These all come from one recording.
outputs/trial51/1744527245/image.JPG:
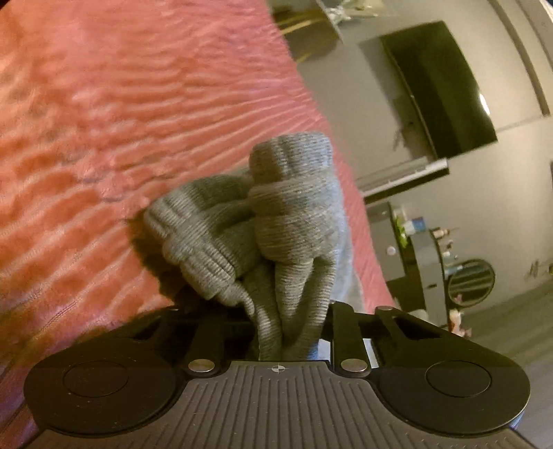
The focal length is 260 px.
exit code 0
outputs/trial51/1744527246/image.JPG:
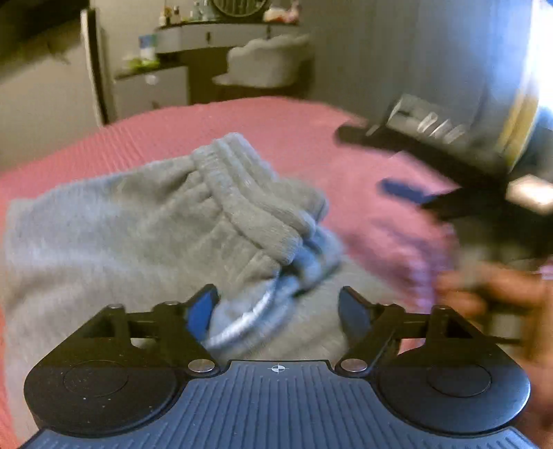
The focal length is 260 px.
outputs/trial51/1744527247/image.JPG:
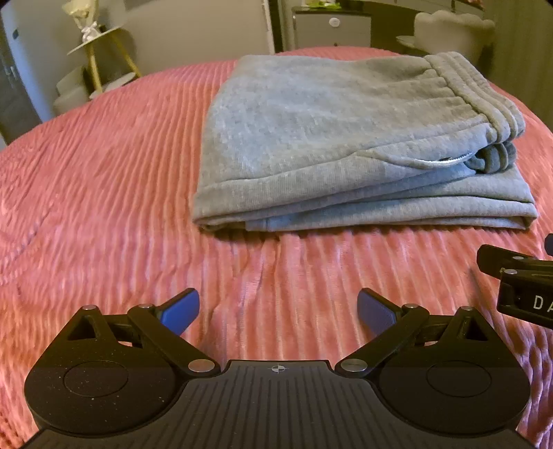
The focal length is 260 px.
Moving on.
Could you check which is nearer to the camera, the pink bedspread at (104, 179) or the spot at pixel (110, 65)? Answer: The pink bedspread at (104, 179)
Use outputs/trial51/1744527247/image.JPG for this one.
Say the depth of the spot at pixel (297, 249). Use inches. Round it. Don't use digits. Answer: Eight inches
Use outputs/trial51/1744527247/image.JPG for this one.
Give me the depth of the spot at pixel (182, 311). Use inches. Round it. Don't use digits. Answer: Four inches
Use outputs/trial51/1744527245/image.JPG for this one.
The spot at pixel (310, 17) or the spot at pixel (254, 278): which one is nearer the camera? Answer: The spot at pixel (254, 278)
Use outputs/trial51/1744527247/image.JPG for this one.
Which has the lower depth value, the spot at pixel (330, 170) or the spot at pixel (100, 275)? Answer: The spot at pixel (330, 170)
